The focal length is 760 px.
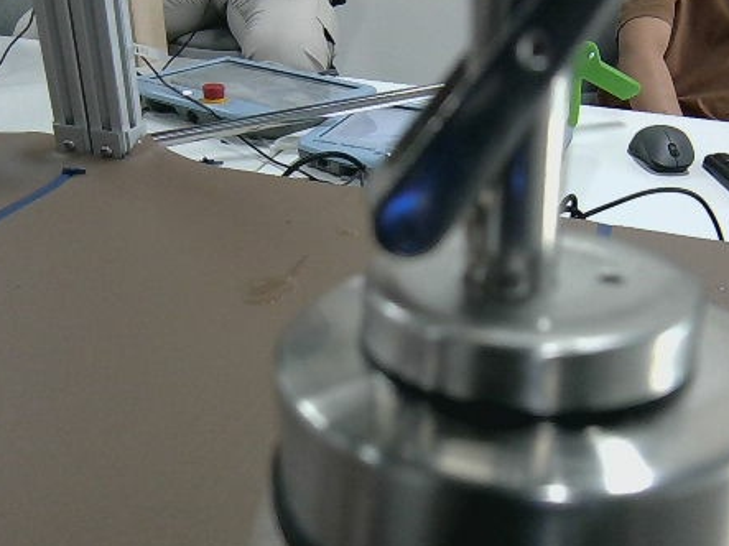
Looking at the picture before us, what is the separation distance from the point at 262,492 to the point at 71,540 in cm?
7.3

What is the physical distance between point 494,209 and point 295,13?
1350 millimetres

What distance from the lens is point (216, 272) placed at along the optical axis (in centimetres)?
47.3

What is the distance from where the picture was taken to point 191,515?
0.298 m

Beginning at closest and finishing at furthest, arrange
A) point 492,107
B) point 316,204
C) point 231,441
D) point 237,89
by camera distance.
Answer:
point 492,107 → point 231,441 → point 316,204 → point 237,89

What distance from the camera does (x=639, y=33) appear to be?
1371 mm

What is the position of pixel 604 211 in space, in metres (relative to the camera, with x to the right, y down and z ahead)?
(0.262, -0.067, 0.824)

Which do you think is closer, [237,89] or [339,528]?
[339,528]

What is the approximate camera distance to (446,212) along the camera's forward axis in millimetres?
133

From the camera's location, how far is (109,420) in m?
0.349

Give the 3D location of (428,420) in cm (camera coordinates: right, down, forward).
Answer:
(1.2, 2.8, 14.4)

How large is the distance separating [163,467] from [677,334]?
0.239 meters

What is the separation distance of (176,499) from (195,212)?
0.279 metres

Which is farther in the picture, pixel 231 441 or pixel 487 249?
pixel 231 441

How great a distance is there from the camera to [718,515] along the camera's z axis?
0.145 metres

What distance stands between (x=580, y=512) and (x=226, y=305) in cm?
33.3

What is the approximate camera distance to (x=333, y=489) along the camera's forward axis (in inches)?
5.72

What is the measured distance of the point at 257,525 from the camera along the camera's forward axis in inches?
11.54

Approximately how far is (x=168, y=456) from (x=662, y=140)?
81.8 cm

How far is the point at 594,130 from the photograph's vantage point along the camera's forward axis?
1076mm

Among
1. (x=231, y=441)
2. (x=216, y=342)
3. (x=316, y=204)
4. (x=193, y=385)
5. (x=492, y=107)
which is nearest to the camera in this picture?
(x=492, y=107)

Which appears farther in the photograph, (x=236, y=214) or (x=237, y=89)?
(x=237, y=89)

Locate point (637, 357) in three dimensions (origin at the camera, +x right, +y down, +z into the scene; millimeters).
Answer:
(52, 16, 141)
